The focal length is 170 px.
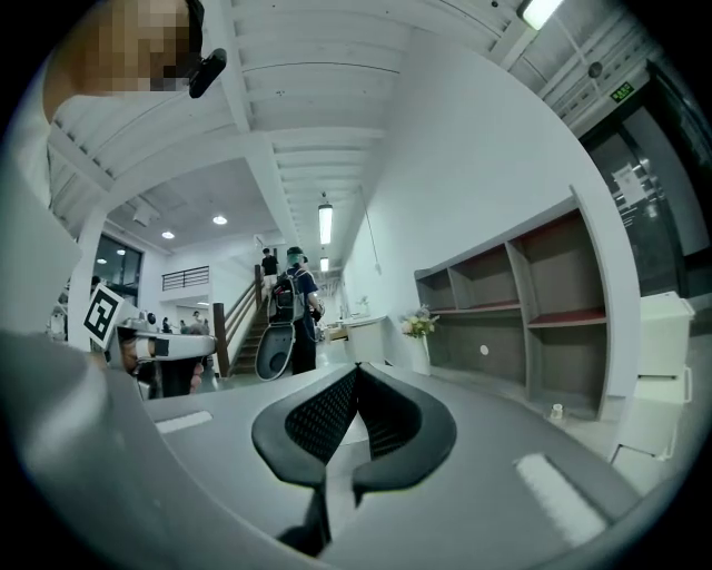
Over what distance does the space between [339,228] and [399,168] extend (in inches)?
92.83

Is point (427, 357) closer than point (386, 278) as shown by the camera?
Yes

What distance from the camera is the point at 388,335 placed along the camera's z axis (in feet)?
6.189

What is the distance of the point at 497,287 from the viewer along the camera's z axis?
0.578 m

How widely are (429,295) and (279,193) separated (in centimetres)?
200.7

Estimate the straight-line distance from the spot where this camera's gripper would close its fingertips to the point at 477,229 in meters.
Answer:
0.808

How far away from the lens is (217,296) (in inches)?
101.82

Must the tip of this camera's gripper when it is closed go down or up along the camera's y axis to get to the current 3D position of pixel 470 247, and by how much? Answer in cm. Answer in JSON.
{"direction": "up", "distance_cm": 21.1}

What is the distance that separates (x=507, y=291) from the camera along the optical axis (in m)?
0.532

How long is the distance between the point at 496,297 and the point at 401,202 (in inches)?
39.42

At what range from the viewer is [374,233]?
77.89 inches

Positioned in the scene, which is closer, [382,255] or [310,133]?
[310,133]

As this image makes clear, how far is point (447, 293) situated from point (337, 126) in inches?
62.96

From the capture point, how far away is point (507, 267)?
0.521 meters

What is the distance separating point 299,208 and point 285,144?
1.203 meters

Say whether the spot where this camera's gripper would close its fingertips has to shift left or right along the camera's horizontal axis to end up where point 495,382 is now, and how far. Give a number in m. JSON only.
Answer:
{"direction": "right", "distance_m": 0.586}

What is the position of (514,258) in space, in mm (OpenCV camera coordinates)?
(487, -70, 409)

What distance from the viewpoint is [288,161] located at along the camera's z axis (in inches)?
62.46

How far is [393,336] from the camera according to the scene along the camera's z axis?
1777mm

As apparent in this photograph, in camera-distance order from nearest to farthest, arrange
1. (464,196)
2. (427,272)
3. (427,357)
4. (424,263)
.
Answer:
1. (464,196)
2. (427,357)
3. (427,272)
4. (424,263)

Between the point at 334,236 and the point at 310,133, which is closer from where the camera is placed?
the point at 310,133

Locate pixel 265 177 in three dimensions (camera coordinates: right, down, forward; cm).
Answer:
(-100.6, -111.9, 150.6)

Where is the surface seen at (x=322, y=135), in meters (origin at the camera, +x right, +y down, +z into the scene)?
(-0.327, -1.311, 1.208)

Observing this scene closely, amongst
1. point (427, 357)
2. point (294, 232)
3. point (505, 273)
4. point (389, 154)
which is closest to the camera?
point (505, 273)

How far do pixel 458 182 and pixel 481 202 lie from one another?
0.174 m

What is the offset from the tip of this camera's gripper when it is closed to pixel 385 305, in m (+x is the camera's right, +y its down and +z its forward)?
(0.317, 0.229, 1.793)

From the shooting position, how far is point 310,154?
1.562 meters
